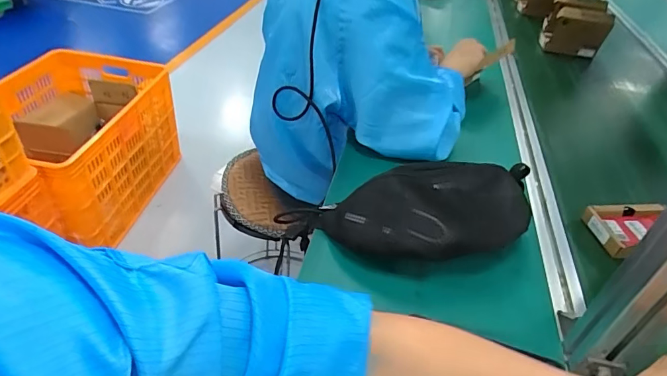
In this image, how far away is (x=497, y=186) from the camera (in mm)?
592

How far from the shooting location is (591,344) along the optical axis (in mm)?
420

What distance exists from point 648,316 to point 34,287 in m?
0.45

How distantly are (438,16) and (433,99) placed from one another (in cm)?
87.2

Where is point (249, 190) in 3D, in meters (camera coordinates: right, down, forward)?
(-0.190, 0.005, 0.979)

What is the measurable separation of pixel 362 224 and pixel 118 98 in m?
1.41

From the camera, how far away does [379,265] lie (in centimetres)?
52.3

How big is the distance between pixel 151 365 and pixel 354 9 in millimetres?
529

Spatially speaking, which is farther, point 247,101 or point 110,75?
point 247,101

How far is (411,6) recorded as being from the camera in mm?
591

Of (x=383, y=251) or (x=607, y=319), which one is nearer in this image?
(x=607, y=319)

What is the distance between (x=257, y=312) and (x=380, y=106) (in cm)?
47.6

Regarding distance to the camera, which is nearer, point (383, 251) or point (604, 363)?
point (604, 363)

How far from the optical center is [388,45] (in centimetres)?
61.1

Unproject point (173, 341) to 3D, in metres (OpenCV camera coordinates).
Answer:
(-0.079, 0.076, 0.214)

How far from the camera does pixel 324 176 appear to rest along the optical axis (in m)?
0.80

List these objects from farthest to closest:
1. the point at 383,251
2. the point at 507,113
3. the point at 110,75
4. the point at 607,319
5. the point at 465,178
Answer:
1. the point at 110,75
2. the point at 507,113
3. the point at 465,178
4. the point at 383,251
5. the point at 607,319

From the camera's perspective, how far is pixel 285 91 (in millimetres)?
706

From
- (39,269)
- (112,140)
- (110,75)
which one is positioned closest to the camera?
(39,269)

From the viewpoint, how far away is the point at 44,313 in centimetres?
18.2

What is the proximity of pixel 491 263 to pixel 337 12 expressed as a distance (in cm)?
40.1

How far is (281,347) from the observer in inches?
10.27

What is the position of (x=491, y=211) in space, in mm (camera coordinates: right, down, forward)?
(205, 30, 561)
